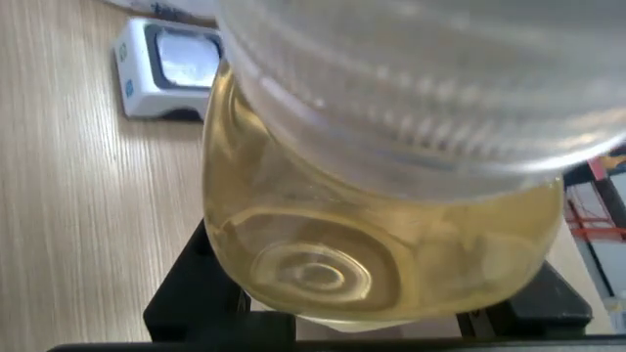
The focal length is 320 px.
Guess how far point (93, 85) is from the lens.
12.1in
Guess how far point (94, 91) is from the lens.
12.1in
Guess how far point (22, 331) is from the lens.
9.0in
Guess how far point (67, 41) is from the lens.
11.9in
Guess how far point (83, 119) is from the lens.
11.5in
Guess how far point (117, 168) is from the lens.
11.8in
